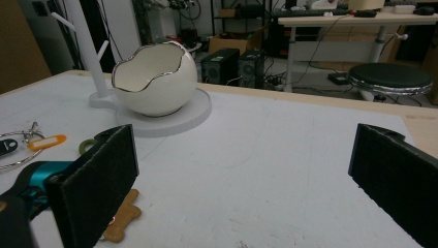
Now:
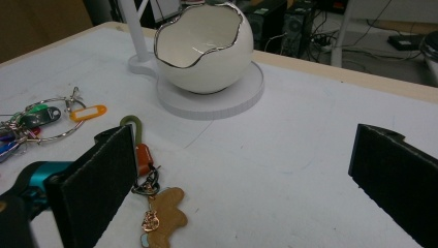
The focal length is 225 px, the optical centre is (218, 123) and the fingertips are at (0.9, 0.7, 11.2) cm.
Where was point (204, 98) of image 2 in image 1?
[158, 120]
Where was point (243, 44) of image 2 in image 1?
[187, 72]
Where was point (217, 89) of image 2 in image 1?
[169, 111]
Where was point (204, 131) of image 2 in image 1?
[158, 145]
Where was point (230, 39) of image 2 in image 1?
[175, 67]
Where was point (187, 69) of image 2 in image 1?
[140, 93]
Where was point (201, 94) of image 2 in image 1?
[156, 117]
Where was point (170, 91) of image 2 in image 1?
[128, 117]
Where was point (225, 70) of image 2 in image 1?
[173, 92]
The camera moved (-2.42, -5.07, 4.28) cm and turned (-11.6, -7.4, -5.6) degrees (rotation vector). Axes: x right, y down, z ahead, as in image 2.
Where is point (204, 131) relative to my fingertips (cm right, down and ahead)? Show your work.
In image 1: (158, 145)
Lens distortion: small
Without the rotation = (158, 145) rotated by (11.6, 7.4, 5.6) degrees = (189, 95)
Parallax in y = 95 - 131 = -36 px
Pixels from centre = 95 - 123 = -28 px
Depth = (focal length * move down - pixels from centre * move ahead) / parallax = (225 * (-5.07) - (-28) * 4.28) / (-36) = (-1140.75 - (-119.84)) / (-36) = -1020.91 / (-36) = 28.4 cm
Right of the camera = (x - centre x) * depth / focal length = (204 - 218) * 28.4 / 225 = -1.8 cm
Down from the camera = (y - centre y) * depth / focal length = (131 - 123) * 28.4 / 225 = 1.0 cm
Offset = (right, down, depth) - fingertips = (-1.8, 1.0, 28.4) - (0.9, 0.7, 11.2) = (-2.7, 0.3, 17.2) cm
If I closed now, would that point be between the fingertips? no
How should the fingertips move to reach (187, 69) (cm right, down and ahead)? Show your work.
In image 1: (140, 93)
Lens distortion: small
Without the rotation = (140, 93) rotated by (11.6, 7.4, 5.6) degrees = (174, 40)
Parallax in y = 40 - 69 = -29 px
Pixels from centre = 40 - 123 = -83 px
Depth = (focal length * move down - pixels from centre * move ahead) / parallax = (225 * (-5.07) - (-83) * 4.28) / (-29) = (-1140.75 - (-355.24)) / (-29) = -785.51 / (-29) = 27.1 cm
Right of the camera = (x - centre x) * depth / focal length = (187 - 218) * 27.1 / 225 = -3.7 cm
Down from the camera = (y - centre y) * depth / focal length = (69 - 123) * 27.1 / 225 = -6.5 cm
Offset = (right, down, depth) - fingertips = (-3.7, -6.5, 27.1) - (0.9, 0.7, 11.2) = (-4.6, -7.2, 15.9) cm
If I closed now, would that point be between the fingertips? no
